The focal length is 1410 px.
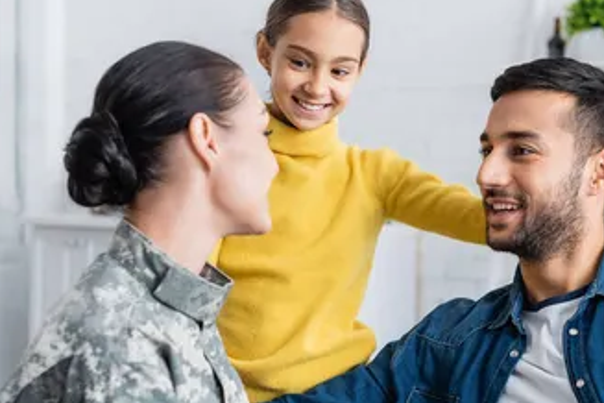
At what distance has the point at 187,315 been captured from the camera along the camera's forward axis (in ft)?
5.09

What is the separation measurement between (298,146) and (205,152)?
3.30 feet

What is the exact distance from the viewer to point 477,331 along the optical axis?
2.24m

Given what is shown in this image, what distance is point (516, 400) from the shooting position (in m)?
2.15

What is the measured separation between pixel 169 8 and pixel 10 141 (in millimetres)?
926

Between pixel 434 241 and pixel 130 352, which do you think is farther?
pixel 434 241

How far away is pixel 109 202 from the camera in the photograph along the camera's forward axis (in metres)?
1.61

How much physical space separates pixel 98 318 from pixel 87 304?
1.1 inches

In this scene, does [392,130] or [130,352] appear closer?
[130,352]

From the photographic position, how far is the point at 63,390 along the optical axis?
1.46 meters

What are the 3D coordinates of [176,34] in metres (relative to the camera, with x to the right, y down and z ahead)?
(-0.51, -0.67, 5.73)

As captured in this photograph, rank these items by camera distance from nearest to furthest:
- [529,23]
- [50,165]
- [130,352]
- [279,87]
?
1. [130,352]
2. [279,87]
3. [529,23]
4. [50,165]

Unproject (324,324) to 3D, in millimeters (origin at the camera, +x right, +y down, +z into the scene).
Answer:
(39, 219, 2513)

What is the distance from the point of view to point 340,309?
8.40 feet

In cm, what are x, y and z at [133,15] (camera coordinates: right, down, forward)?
(-69, -76, 585)

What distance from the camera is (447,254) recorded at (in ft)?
16.2

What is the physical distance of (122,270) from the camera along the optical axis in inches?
60.5

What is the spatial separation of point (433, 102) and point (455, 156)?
8.7 inches

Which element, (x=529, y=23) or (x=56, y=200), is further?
(x=56, y=200)

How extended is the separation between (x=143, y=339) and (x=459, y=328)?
0.92 meters

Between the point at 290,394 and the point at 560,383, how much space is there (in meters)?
0.46

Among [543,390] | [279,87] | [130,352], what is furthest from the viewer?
[279,87]

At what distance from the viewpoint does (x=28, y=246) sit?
19.5 feet
